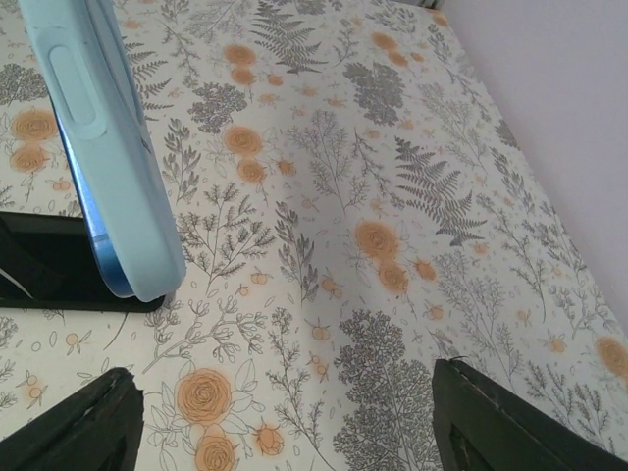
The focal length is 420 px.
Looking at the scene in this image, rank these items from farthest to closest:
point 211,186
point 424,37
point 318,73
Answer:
1. point 424,37
2. point 318,73
3. point 211,186

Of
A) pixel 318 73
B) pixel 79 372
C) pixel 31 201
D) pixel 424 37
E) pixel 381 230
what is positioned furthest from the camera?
pixel 424 37

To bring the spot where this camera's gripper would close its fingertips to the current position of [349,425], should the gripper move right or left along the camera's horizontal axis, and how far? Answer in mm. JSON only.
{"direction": "right", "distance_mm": 32}

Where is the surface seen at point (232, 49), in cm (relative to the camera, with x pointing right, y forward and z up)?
(-10.2, 51.7, 23.1)

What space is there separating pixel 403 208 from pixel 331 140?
11.2 centimetres

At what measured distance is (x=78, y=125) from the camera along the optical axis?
3.61 inches

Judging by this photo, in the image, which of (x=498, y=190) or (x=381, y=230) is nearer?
(x=381, y=230)

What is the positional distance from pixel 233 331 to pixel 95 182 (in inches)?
9.96

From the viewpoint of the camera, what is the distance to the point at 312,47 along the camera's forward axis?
0.571 m

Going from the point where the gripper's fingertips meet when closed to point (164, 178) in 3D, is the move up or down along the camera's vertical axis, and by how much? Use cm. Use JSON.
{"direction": "up", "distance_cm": 8.8}

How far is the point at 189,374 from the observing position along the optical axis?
0.301 metres

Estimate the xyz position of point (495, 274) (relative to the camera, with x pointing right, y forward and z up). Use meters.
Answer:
(0.186, 0.451, -0.040)

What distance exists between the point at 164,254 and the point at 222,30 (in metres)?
0.517

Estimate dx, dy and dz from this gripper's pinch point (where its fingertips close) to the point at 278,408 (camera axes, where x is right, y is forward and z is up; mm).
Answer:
(-21, 214, -93)

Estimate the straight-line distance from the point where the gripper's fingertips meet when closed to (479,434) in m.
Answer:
0.040

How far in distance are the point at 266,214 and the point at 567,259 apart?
351mm

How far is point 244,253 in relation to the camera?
1.211 ft

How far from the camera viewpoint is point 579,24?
530 millimetres

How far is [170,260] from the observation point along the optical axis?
0.098 metres

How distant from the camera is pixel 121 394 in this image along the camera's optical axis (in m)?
0.083

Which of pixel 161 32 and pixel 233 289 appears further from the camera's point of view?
pixel 161 32

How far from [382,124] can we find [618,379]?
0.362 meters

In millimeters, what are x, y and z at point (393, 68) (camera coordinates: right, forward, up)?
(112, 606, 236)

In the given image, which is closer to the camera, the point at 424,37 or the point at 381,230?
the point at 381,230

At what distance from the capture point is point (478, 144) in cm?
56.8

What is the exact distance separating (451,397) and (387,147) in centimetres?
44.6

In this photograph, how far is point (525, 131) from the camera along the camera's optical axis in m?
0.602
